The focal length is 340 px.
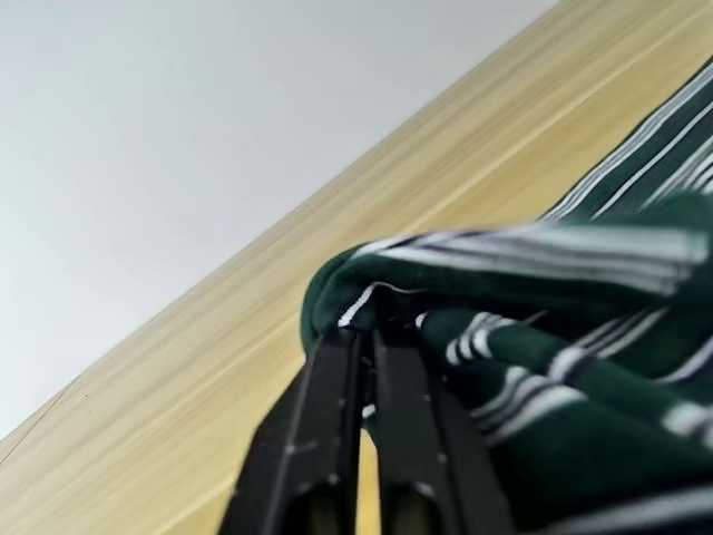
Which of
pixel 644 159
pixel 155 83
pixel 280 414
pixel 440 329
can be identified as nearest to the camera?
pixel 280 414

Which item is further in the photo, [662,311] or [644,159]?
[644,159]

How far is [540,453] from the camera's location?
0.241 feet

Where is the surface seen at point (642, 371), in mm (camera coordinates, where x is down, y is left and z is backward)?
(23, -78, -93)

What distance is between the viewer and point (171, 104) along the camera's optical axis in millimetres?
440

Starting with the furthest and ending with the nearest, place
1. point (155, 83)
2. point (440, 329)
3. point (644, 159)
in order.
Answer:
1. point (155, 83)
2. point (644, 159)
3. point (440, 329)

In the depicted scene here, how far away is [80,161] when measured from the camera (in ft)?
1.469

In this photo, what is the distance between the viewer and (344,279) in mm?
92

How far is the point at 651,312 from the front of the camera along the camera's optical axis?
9.8 centimetres

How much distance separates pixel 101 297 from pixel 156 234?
0.138 metres

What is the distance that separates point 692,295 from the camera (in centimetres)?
9.7

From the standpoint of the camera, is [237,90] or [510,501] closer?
[510,501]

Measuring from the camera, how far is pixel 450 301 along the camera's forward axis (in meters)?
0.089

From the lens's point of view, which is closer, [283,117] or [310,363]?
[310,363]

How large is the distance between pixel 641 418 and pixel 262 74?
1.712 feet

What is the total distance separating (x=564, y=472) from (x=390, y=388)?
0.043 metres

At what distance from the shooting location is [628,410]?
0.073 meters

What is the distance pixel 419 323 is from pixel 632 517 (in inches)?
2.20

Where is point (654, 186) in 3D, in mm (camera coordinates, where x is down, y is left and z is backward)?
(-47, -134, -154)

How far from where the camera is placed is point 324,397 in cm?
6.2

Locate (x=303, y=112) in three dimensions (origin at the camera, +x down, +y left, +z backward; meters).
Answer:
(-0.247, 0.081, -0.473)

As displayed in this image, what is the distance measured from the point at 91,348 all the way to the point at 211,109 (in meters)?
0.430
